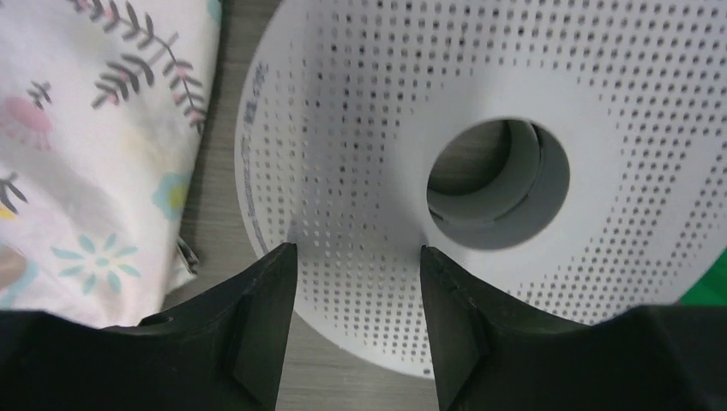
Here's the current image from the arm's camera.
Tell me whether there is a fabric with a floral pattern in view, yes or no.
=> Yes
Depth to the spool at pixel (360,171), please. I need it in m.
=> approximately 0.136 m
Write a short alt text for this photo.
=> Gripper over a perforated grey spool beside floral cloth
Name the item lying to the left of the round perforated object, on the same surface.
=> A white floral cloth
